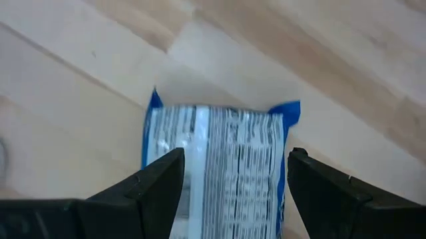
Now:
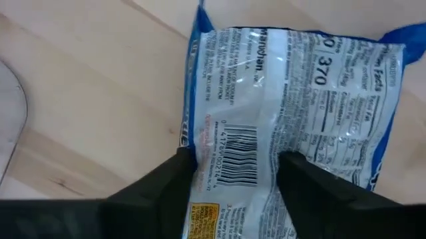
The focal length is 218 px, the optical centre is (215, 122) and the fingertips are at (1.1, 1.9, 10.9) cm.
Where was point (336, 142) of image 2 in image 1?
[249, 180]
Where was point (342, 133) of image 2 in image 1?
[252, 174]
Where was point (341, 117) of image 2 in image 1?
[249, 162]
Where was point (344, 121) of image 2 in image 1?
[252, 165]
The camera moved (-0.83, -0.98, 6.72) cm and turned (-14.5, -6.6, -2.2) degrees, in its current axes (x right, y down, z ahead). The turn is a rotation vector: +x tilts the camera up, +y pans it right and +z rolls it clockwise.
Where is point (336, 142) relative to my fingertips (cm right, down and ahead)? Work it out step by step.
In image 1: (249, 180)
Lens distortion: small
With the camera's turn undone = (249, 180) rotated by (14.5, 6.6, 2.2) degrees = (273, 126)
Disparity in x = 273 − 336 = -63 px
Pixels from centre = 273 − 215 = 58 px
Depth = (focal length × move right − pixels from centre × move ahead) ÷ disparity = (218 × (-0.83) − 58 × 6.72) ÷ (-63) = (-180.94 − 389.76) ÷ (-63) = -570.7 ÷ (-63) = 9.1 cm
Right of the camera = (x − centre x) × depth ÷ focal length = (336 − 215) × 9.1 ÷ 218 = 5.1 cm
Down from the camera = (y − centre y) × depth ÷ focal length = (142 − 122) × 9.1 ÷ 218 = 0.8 cm
Offset = (right, down, depth) − fingertips = (5.1, 0.8, 9.1) − (1.1, 1.9, 10.9) = (4.0, -1.1, -1.8) cm
Is that point where the fingertips would close? maybe
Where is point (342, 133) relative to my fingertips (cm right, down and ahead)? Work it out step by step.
In image 1: (252, 174)
Lens distortion: small
With the camera's turn undone = (252, 174) rotated by (14.5, 6.6, 2.2) degrees = (276, 120)
Disparity in x = 276 − 342 = -66 px
Pixels from centre = 276 − 215 = 61 px
Depth = (focal length × move right − pixels from centre × move ahead) ÷ disparity = (218 × (-0.83) − 61 × 6.72) ÷ (-66) = (-180.94 − 409.92) ÷ (-66) = -590.86 ÷ (-66) = 9.0 cm
Right of the camera = (x − centre x) × depth ÷ focal length = (342 − 215) × 9.0 ÷ 218 = 5.2 cm
Down from the camera = (y − centre y) × depth ÷ focal length = (133 − 122) × 9.0 ÷ 218 = 0.5 cm
Offset = (right, down, depth) − fingertips = (5.2, 0.5, 9.0) − (1.1, 1.9, 10.9) = (4.1, -1.4, -1.9) cm
Is that point where the fingertips would close? no
